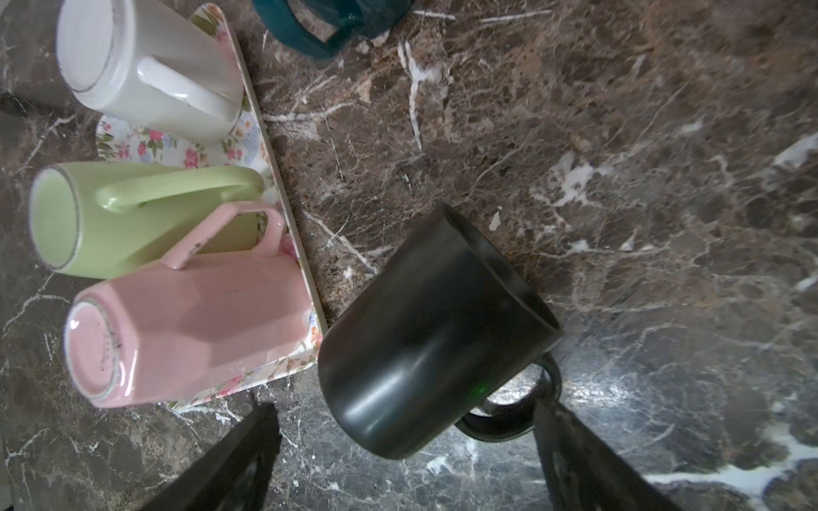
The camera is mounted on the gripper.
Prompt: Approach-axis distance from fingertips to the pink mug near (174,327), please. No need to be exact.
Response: The pink mug near (174,327): 4 cm.

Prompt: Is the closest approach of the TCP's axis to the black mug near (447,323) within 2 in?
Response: Yes.

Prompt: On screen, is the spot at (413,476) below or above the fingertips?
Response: In the photo, the spot at (413,476) is below the fingertips.

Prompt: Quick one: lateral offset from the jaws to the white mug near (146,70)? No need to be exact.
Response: Maybe 17 cm to the left.

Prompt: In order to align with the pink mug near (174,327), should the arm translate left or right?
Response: Hmm, left.

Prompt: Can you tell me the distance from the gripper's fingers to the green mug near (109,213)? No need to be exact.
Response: It's 19 cm.

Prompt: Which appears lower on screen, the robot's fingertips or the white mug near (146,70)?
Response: In the image, the robot's fingertips appear lower than the white mug near (146,70).

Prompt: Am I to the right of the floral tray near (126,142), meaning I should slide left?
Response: Yes.

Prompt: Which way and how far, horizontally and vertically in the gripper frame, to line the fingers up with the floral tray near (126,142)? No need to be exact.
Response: The gripper should go 31 cm to the left and 5 cm up.

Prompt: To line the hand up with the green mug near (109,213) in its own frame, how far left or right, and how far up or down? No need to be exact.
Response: To line the gripper up with the green mug near (109,213) in its own frame, it should move 17 cm to the left and 4 cm up.

